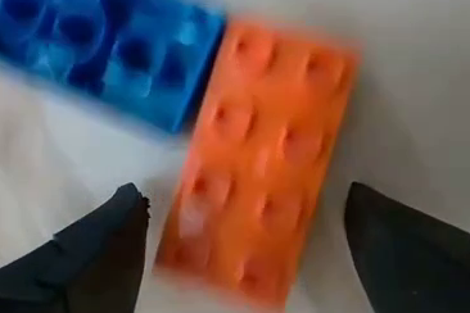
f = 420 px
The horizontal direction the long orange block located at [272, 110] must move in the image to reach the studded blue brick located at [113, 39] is left.
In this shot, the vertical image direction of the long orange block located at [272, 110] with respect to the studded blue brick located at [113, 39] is down.
